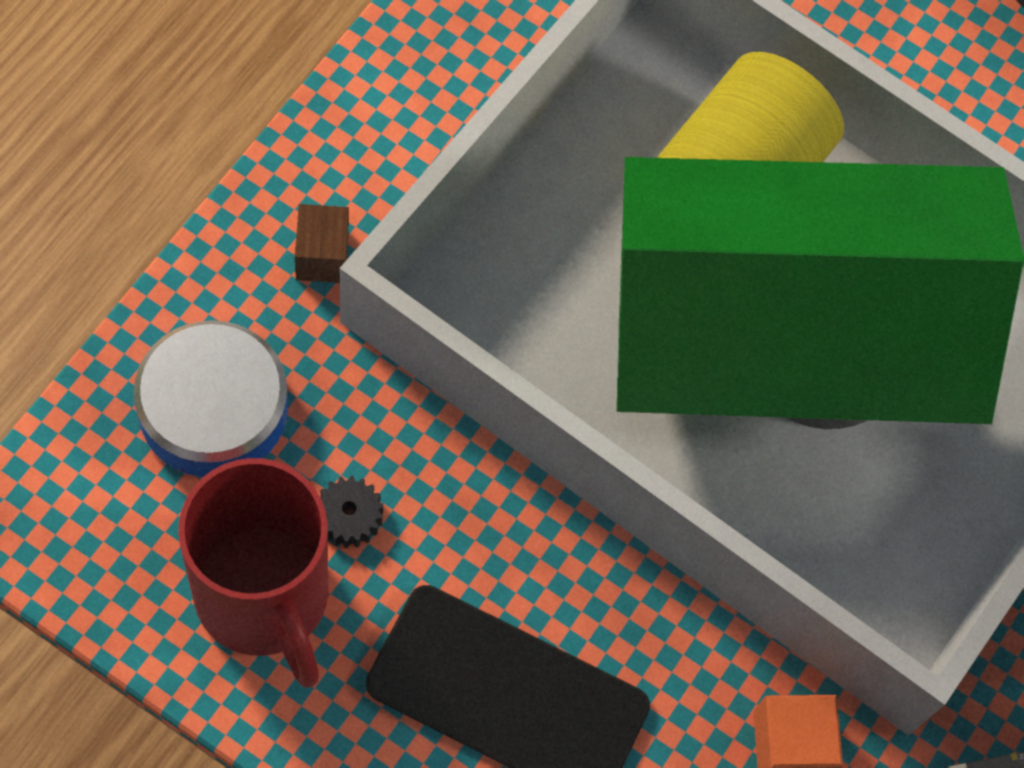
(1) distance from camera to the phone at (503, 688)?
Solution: 113.4 cm
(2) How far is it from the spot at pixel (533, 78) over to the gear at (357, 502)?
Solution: 26.7 cm
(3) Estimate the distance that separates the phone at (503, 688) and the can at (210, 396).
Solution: 22.9 cm
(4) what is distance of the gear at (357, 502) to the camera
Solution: 116.0 cm
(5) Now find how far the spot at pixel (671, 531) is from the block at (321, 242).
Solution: 26.2 cm
